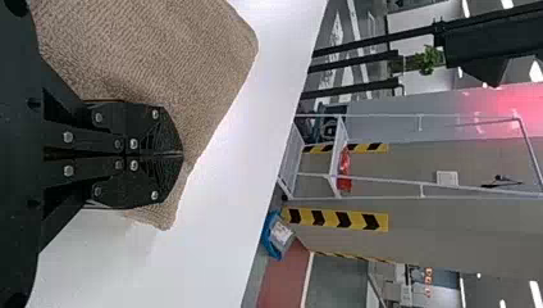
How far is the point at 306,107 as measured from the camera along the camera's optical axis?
8.865 ft

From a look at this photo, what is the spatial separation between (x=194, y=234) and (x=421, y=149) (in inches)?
84.90

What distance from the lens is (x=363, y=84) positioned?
79.31 inches

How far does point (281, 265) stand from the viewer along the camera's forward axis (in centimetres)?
221.2

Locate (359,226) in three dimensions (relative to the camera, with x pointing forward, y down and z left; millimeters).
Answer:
(1940, 515, -584)

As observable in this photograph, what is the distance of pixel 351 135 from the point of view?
2.401 m

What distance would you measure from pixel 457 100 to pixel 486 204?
0.945 metres

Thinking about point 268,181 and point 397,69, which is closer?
point 268,181

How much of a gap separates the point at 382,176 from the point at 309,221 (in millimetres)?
641

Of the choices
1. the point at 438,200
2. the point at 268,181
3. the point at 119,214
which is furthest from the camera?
the point at 438,200

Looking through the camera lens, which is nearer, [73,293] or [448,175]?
[73,293]

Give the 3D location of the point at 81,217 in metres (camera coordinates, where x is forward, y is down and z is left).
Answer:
(0.168, 0.039, 0.118)

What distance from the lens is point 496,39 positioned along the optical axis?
1534mm

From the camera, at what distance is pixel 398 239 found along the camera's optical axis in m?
1.944

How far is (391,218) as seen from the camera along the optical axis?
73.00 inches

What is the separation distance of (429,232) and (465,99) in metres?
1.166

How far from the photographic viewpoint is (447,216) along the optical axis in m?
1.713

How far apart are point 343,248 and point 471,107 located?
1.520 m

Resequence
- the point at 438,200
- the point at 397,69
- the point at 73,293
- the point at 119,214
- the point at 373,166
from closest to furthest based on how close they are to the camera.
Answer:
the point at 73,293 < the point at 119,214 < the point at 438,200 < the point at 373,166 < the point at 397,69

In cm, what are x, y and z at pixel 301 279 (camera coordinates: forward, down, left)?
(259.1, 117.9, -24.2)

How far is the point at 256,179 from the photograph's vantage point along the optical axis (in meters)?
0.351

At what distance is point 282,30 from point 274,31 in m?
0.028

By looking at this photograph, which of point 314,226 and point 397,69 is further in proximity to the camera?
point 397,69
